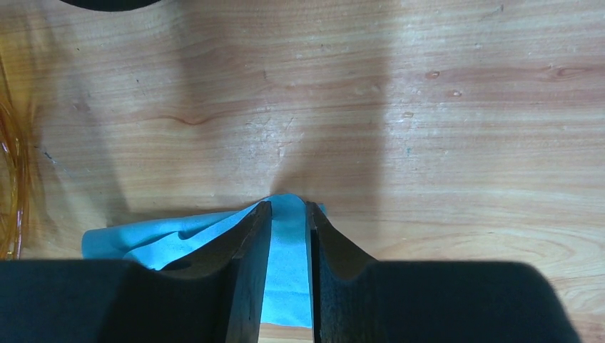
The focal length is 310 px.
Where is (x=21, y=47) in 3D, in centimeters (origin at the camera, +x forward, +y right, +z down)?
(14.4, -13.2, -5.8)

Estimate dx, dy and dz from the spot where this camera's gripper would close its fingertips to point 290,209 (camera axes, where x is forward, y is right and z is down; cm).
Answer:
(0.3, 0.1, 0.0)

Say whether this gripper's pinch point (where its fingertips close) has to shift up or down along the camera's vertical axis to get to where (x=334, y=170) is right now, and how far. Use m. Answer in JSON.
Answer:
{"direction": "up", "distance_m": 0.019}

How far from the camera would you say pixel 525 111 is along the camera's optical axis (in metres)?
0.117

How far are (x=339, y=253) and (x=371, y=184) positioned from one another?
63 mm

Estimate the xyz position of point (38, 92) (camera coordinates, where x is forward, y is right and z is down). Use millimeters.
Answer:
(153, -131, -39)

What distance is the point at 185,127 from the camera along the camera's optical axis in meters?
0.146

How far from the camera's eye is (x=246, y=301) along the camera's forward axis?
0.284 feet

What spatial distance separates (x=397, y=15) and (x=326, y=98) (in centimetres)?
4.0

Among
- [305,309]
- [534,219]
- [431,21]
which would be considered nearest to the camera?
[431,21]

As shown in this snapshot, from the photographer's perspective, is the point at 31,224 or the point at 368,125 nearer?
the point at 368,125

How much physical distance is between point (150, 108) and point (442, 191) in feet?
0.461

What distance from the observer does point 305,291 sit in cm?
17.2

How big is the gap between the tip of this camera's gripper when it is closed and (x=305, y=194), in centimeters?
1.2

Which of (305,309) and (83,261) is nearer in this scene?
(83,261)

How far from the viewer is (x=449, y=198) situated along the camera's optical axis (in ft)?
0.450

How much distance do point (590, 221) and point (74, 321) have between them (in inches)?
7.00

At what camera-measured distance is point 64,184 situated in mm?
175

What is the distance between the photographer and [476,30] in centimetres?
11.0

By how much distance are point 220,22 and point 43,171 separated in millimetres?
139

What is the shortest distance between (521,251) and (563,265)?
0.020 metres

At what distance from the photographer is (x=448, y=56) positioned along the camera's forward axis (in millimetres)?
114

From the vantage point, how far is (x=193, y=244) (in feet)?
0.545

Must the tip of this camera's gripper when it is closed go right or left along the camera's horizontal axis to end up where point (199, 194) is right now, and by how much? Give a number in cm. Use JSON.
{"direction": "left", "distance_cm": 4.7}

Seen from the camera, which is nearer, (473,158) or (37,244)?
(473,158)

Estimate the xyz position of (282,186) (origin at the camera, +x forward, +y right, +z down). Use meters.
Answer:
(0.150, -0.009, 0.008)

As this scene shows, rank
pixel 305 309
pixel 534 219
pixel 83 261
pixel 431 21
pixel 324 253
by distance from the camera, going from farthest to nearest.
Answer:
pixel 305 309 → pixel 534 219 → pixel 431 21 → pixel 324 253 → pixel 83 261
